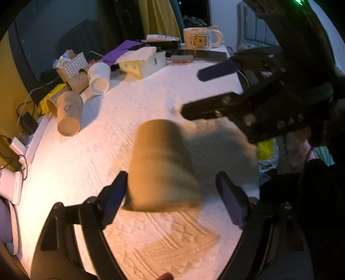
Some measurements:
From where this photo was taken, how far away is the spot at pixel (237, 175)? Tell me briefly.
The spot at pixel (237, 175) sits 5.5 inches from the camera.
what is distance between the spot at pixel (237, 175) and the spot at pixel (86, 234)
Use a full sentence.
distance from the spot at pixel (237, 175) to the spot at pixel (86, 234) is roughly 6.1 inches
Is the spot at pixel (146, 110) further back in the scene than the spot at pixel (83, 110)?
No
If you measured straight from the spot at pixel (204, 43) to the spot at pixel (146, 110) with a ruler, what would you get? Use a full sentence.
The real-world distance between the spot at pixel (204, 43) and the spot at pixel (146, 110) is approximately 12.5 inches.
